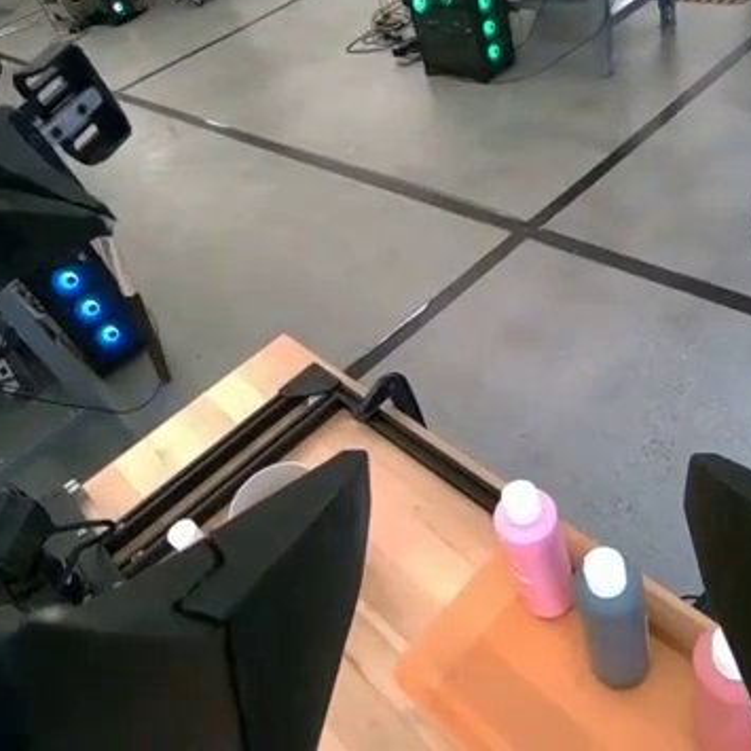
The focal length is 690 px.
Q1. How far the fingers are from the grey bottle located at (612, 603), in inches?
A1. 15.4

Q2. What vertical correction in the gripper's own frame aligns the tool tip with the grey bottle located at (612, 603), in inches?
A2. down: 10.2

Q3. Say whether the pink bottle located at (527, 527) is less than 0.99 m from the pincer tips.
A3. Yes.

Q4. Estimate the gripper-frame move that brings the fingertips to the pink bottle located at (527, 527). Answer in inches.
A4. right: 1.3 / down: 9.5 / forward: 13.6

